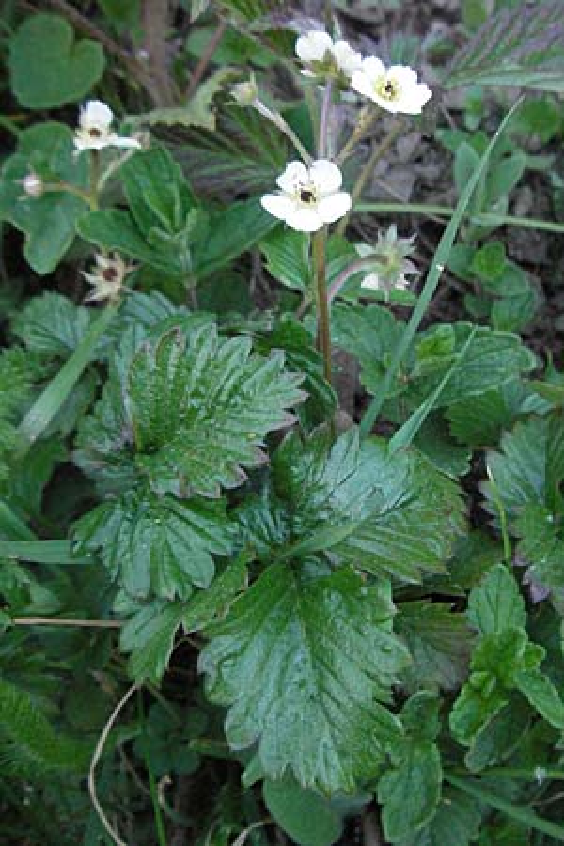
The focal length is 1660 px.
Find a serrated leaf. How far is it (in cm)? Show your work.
Position in the image: (307, 675)
Opposite edges: (275, 566), (339, 790)
Size in the image = √((339 - 275)² + (790 - 566)²) = 233 px
Physical size ≈ 4.1 cm
Distance = focal length × physical size / size in the image = 1660 × 4.1 / 233 = 29.2 cm
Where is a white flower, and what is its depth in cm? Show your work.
Position in the image: (309, 196)
Opposite edges: (264, 207), (346, 192)
Size in the image = √((346 - 264)² + (207 - 192)²) = 83 px
Physical size ≈ 1.6 cm
Distance = focal length × physical size / size in the image = 1660 × 1.6 / 83 = 32.0 cm
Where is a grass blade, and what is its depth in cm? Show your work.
Position in the image: (433, 277)
Opposite edges: (361, 435), (516, 100)
Size in the image = √((516 - 361)² + (435 - 100)²) = 369 px
Physical size ≈ 7.2 cm
Distance = focal length × physical size / size in the image = 1660 × 7.2 / 369 = 32.4 cm
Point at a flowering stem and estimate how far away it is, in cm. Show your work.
Position in the image: (322, 299)
Opposite edges: (320, 230), (329, 384)
Size in the image = √((329 - 320)² + (384 - 230)²) = 154 px
Physical size ≈ 3.0 cm
Distance = focal length × physical size / size in the image = 1660 × 3.0 / 154 = 32.3 cm
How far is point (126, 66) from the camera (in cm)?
41.9
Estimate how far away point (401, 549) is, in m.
0.304
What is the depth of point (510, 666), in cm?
30.8
